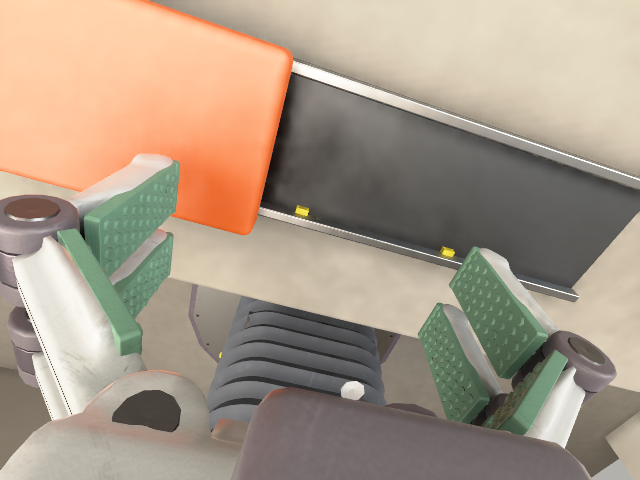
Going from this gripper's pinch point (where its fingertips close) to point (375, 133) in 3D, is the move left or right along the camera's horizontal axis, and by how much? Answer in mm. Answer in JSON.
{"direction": "right", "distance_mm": 26}

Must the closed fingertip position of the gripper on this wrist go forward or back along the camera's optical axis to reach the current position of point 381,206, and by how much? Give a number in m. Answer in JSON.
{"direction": "forward", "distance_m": 0.031}

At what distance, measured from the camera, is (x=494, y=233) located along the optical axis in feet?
0.57

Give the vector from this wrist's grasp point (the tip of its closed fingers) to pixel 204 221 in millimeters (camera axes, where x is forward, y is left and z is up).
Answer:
(8, 48, 16)

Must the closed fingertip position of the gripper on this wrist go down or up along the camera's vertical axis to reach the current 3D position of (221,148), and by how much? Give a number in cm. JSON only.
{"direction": "up", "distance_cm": 4.3}

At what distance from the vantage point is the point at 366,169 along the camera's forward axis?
0.16 m

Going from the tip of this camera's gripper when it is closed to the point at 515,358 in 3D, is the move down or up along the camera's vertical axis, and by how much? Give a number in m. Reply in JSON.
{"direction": "down", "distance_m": 0.026}

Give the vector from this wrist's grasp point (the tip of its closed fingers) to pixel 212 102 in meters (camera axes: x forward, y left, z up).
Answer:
(-0.016, 0.037, 0.057)

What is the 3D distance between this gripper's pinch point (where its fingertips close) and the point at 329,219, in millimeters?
40

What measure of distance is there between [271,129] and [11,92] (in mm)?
93

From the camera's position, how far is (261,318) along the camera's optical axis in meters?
0.62

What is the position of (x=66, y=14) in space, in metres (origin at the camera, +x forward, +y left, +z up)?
(0.107, 0.081, 0.072)

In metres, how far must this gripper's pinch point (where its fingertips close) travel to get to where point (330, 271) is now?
0.06

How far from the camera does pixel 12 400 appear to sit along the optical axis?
1358mm

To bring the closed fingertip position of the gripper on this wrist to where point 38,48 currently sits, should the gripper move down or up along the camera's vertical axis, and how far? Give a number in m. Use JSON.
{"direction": "up", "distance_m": 0.072}

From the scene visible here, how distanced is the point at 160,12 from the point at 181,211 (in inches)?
2.77

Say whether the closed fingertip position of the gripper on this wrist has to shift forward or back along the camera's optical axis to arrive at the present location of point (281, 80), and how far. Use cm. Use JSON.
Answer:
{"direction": "back", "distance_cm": 2.0}

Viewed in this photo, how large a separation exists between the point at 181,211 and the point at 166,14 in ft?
0.23

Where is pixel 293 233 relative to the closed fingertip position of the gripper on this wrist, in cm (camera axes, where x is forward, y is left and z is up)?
(4.5, 1.3, 1.1)

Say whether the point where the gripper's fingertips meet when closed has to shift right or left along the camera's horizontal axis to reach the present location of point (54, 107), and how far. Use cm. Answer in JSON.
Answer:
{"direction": "left", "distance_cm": 9.5}
